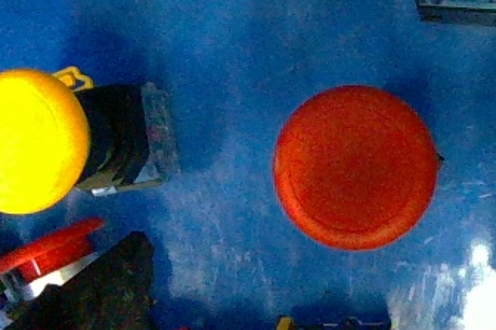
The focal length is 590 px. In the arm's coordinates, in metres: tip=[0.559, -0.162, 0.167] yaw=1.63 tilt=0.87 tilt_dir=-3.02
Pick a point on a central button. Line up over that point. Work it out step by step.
Central button: pixel (353, 165)
Spot straight below the gripper: (375, 289)
Error right in the image ≈ -0.007 m
Error up in the image ≈ 0.021 m
Image right, in the arm's axes = (cos(yaw), sin(yaw)) = (cos(1.63), sin(1.63)) = (-0.059, 0.998)
Image up, in the arm's axes = (-sin(yaw), cos(yaw)) = (-0.998, -0.059)
Move = error right · image right + error up · image up = -0.007 · (-0.059, 0.998) + 0.021 · (-0.998, -0.059) = (-0.021, -0.008) m
Goal = tip + move = (0.559, -0.162) + (-0.021, -0.008) = (0.538, -0.170) m
Distance to move = √((-0.021)² + (-0.008)²) = 0.022 m
Lined up before the move (within 0.02 m)? 0.022 ≥ 0.02, so no
